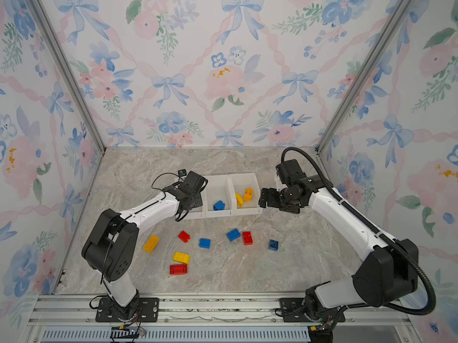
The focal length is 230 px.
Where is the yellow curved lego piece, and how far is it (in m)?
(239, 198), 1.002 m
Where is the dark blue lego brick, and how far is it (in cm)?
(273, 245), 88.7 cm
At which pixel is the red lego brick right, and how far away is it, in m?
(248, 240), 0.891 m
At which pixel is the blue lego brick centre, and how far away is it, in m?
(203, 243), 0.906 m
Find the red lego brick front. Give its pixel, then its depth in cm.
(176, 269), 82.5 cm
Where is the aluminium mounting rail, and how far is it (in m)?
(182, 316), 0.747 m
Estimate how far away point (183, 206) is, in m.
0.663
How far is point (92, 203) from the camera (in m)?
1.026
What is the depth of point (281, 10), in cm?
78.8
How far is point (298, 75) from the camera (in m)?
0.965
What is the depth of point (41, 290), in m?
0.795
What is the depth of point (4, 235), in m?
0.631
